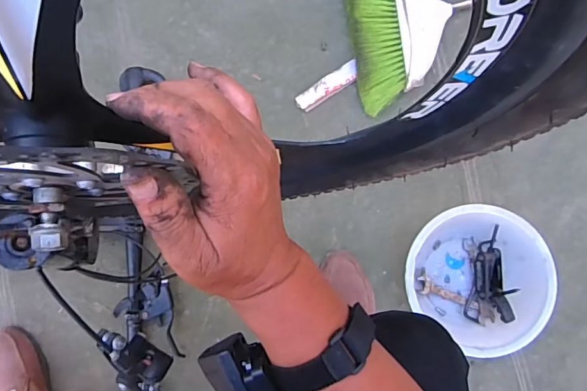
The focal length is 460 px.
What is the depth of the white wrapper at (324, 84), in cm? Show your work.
Edge pixels: (297, 107), (357, 67)
True size ≈ 13.8 cm
Size in the image = √((357 - 297)² + (107 - 67)²) = 72 px
Depth = focal length × true size / size in the image = 460 × 13.8 / 72 = 88.2 cm
